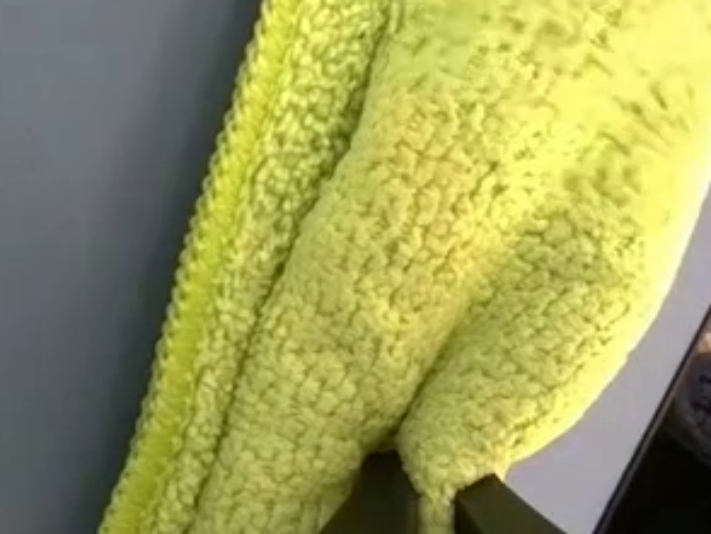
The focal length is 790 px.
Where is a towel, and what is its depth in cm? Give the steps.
Location: (426, 424)
Opposite edges: (195, 210), (622, 366)
Size in the image = √((622 - 195)² + (366 - 210)²) = 455 px
Actual size ≈ 5.7 cm
Depth = focal length · actual size / size in the image = 790 · 5.7 / 455 = 9.9 cm
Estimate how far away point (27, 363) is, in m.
0.09
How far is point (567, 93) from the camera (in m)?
0.09
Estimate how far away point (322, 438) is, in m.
0.10
